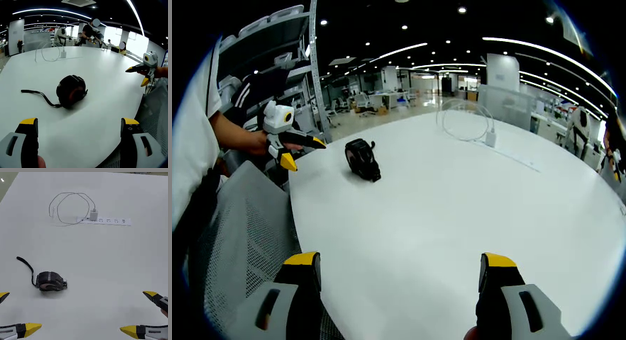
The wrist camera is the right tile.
Tell which is farther away: pixel 343,121 or the tape measure @ 361,159.
pixel 343,121
Pixel 344,224 vs pixel 353,246: is the first one farther from the camera? Yes or no?
yes
So how far away from us is pixel 458,254 in this picture?
approx. 181 mm
